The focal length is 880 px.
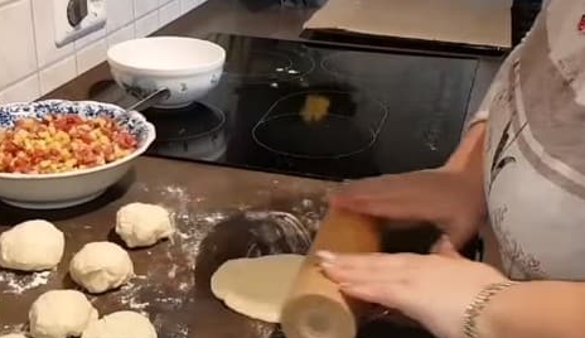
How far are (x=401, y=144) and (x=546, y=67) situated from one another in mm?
427

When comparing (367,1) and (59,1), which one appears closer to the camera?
(59,1)

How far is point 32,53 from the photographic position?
1261 millimetres

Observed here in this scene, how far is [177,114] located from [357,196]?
18.4 inches

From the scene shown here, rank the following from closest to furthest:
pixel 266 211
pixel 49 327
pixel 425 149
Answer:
pixel 49 327
pixel 266 211
pixel 425 149

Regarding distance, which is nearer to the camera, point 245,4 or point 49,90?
point 49,90

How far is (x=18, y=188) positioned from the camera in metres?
0.95

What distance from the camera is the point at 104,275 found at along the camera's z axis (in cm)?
84

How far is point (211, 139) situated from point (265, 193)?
193 mm

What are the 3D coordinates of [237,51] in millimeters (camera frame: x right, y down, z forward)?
(-100, -214, 1603)

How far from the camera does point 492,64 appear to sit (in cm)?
155

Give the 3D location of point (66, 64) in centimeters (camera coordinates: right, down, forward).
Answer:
(-35, -16, 136)

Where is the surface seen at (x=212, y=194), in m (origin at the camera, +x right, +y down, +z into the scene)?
(-0.10, 0.03, 1.05)

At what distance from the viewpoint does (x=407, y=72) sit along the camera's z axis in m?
1.51

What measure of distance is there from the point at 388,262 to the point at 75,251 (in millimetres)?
351

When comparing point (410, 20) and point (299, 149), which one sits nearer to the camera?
point (299, 149)

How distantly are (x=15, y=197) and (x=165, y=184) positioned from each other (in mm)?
186

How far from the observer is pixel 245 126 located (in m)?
1.27

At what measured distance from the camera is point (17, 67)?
1226 millimetres

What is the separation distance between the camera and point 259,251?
0.93 meters

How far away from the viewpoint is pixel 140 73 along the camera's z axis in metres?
1.24

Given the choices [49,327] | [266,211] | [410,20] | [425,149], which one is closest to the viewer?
[49,327]

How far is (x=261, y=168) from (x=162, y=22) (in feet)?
2.18
